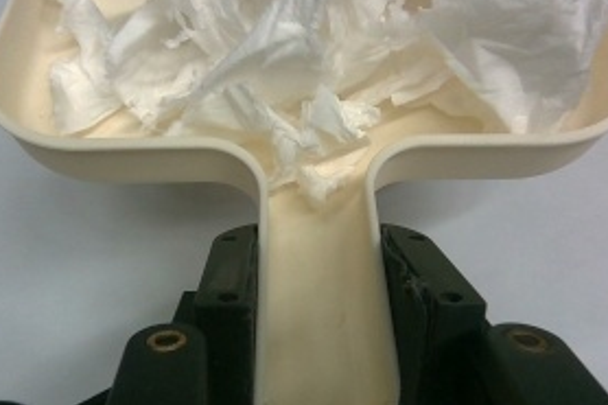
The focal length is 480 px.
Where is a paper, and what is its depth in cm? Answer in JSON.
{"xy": [272, 66], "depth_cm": 11.8}
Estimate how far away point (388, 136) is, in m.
0.121
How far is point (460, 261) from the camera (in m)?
0.191
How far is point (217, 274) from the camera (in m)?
0.083
